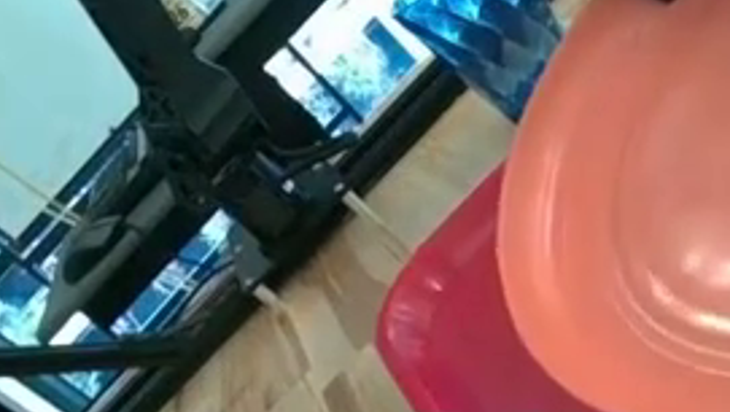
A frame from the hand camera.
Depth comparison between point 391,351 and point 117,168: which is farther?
point 117,168

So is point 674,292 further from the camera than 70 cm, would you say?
no

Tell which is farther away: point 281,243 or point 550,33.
point 281,243

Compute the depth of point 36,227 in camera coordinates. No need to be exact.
330 cm

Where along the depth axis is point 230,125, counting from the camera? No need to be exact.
70 cm

